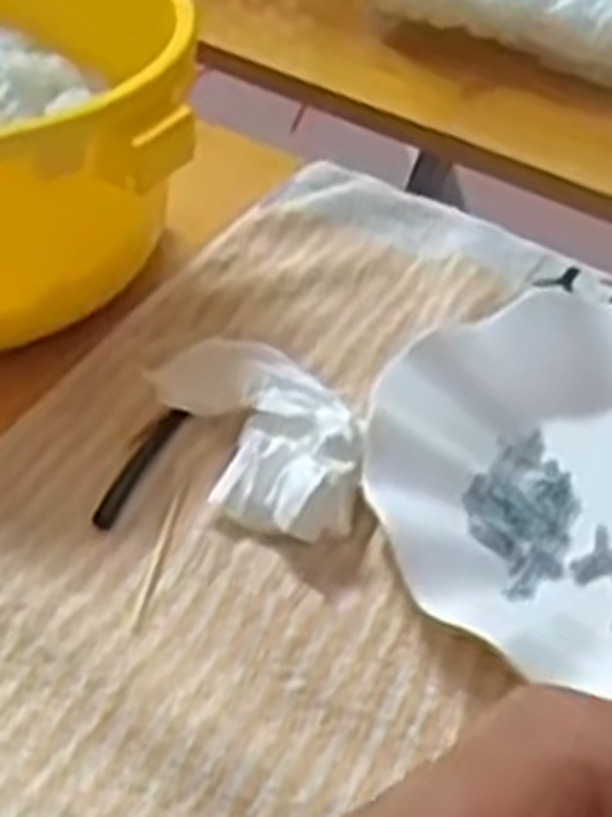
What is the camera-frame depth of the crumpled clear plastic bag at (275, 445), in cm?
46.6
